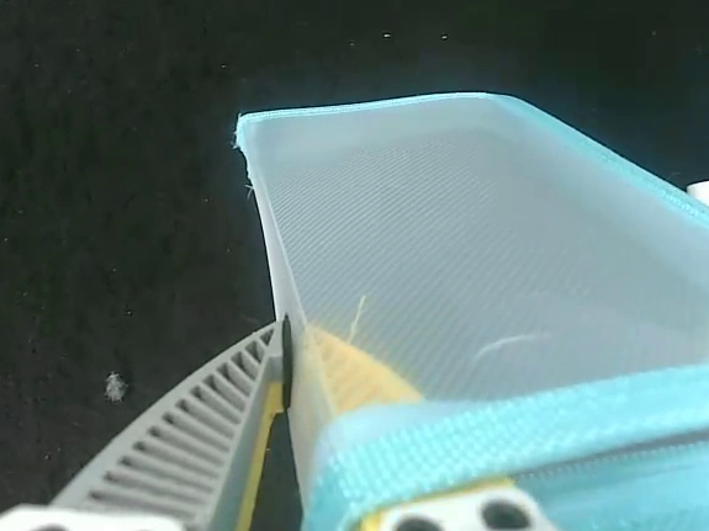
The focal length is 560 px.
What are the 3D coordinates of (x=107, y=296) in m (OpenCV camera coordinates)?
(-0.111, 0.014, 0.252)

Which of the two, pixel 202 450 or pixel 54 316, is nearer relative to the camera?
pixel 202 450

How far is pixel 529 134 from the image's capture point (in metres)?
0.240

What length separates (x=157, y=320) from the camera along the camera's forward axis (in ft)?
0.828

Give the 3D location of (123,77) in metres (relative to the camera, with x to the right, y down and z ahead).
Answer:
(-0.106, -0.087, 0.257)

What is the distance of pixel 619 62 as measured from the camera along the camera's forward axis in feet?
0.897

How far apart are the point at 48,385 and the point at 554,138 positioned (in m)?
0.243

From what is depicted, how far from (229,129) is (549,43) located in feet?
0.519

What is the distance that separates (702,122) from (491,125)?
4.42 inches

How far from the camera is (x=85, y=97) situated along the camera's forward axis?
10.07 inches

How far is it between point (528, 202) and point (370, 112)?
8.3cm

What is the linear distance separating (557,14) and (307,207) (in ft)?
0.532

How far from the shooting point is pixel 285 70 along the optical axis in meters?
0.262

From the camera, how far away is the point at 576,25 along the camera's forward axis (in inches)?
10.73

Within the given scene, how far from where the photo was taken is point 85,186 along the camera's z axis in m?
0.254

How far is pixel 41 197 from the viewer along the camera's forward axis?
252mm

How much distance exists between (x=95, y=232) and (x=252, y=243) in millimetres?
70

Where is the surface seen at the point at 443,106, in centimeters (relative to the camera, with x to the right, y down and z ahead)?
(4.1, -7.3, 25.7)

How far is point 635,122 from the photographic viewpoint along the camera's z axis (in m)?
0.273

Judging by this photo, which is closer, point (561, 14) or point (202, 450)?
point (202, 450)

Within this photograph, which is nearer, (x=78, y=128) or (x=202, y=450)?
(x=202, y=450)
